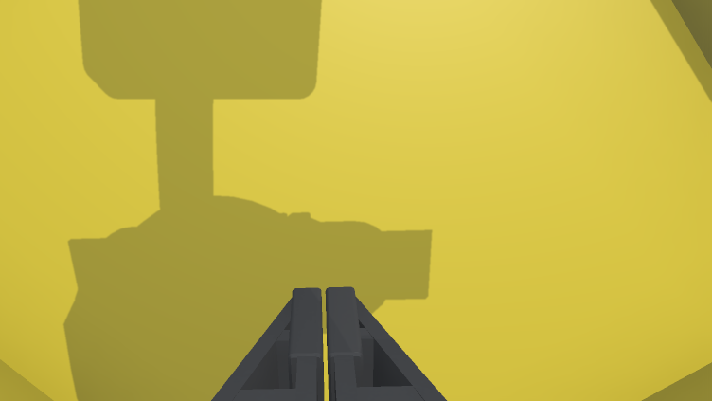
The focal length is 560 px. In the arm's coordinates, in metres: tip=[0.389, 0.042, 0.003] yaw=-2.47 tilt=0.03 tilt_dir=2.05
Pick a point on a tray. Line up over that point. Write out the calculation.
Tray: pixel (310, 156)
Where the gripper would land: (322, 205)
Gap right in the image ≈ -0.003 m
Gap up in the image ≈ 0.015 m
Image right, in the arm's axes = (cos(yaw), sin(yaw)) = (cos(-2.47), sin(-2.47)) = (-0.783, -0.622)
Image up, in the arm's axes = (-sin(yaw), cos(yaw)) = (0.622, -0.783)
Move = gap right * image right + gap up * image up = -0.003 * (-0.783, -0.622) + 0.015 * (0.622, -0.783) = (0.012, -0.010) m
Goal = tip + move = (0.389, 0.042) + (0.012, -0.010) = (0.401, 0.032) m
Length of the move = sqrt(0.012^2 + (-0.010)^2) = 0.016 m
Lined up to begin with (within 0.02 m)? 0.016 < 0.02, so yes
